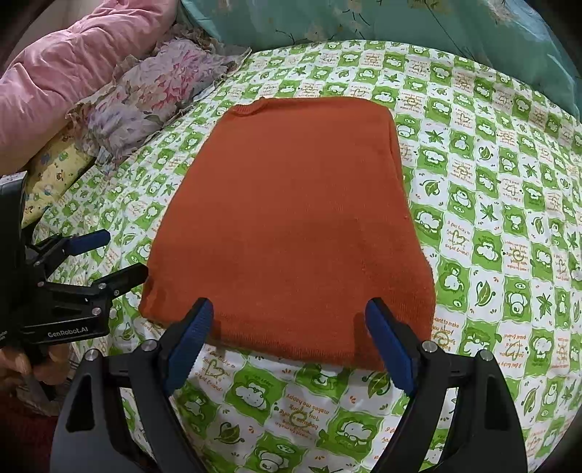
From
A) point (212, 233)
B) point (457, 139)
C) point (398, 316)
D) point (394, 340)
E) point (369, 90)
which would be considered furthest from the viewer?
point (369, 90)

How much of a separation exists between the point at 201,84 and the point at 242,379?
1.799 feet

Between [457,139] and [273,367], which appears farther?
[457,139]

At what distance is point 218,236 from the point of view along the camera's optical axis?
17.3 centimetres

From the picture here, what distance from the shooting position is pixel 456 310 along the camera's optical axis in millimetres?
138

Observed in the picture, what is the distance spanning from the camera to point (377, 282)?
0.425ft

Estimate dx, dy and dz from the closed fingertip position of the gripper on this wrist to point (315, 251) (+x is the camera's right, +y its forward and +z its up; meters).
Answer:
(0.016, 0.020, 0.028)

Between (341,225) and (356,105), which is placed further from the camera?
(356,105)

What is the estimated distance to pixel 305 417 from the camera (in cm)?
12.3

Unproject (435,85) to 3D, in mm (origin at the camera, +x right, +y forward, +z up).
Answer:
(225, 225, 236)

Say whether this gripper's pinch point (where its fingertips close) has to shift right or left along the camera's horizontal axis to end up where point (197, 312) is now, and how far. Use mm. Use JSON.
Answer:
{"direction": "left", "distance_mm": 45}

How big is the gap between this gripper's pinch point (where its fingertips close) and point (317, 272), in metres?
0.03

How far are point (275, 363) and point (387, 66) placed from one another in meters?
0.42

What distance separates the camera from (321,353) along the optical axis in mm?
124

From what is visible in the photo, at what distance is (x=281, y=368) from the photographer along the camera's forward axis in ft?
0.48

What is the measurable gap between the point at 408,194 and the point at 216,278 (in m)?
0.19

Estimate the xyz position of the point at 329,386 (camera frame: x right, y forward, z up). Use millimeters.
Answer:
(29, 134, -108)

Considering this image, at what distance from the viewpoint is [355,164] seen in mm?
176

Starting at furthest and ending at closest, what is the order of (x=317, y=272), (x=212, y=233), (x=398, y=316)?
1. (x=212, y=233)
2. (x=317, y=272)
3. (x=398, y=316)

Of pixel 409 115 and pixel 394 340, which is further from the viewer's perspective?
pixel 409 115

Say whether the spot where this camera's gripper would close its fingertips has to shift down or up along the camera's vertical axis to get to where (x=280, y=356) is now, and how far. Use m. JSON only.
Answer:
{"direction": "down", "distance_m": 0.041}

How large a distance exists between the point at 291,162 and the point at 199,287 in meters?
0.14

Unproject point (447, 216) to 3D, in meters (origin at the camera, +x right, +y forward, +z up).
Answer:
(0.153, 0.177, 0.022)

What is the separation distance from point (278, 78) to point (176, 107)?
242mm

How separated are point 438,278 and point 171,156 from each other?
1.333 ft

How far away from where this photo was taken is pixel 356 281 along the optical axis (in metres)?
0.13

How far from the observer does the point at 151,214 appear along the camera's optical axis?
0.26 metres
